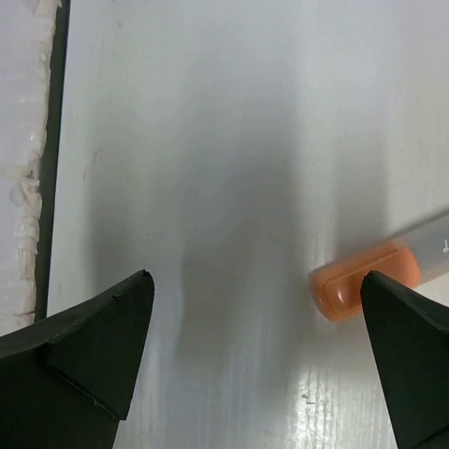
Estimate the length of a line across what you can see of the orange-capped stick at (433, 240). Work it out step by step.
Real size ~ 2.4 cm
Opposite edges: (426, 224), (447, 272)
Apparent size = sqrt((447 - 426)**2 + (272 - 224)**2) = 52 px
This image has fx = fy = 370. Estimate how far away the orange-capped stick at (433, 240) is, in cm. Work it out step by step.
Distance = focal length * real size / apparent size = 370 * 2.4 / 52 = 17.1 cm
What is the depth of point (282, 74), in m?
0.179
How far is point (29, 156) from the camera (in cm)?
17.5
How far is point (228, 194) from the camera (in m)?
0.176
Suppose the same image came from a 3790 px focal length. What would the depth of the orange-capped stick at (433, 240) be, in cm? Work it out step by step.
Distance = focal length * real size / apparent size = 3790 * 2.4 / 52 = 174.9 cm
